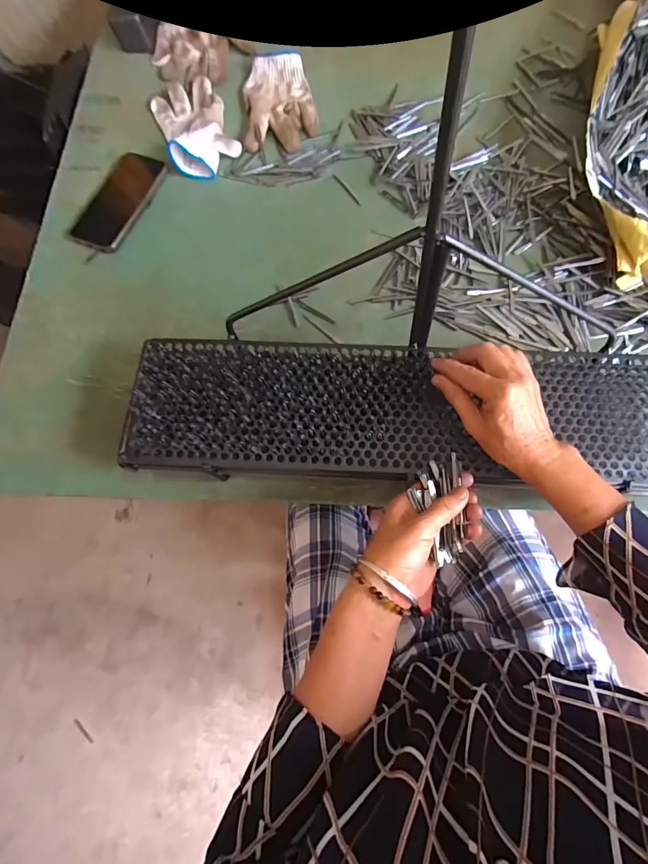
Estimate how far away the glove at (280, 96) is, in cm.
61.6
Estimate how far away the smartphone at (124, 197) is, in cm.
57.5
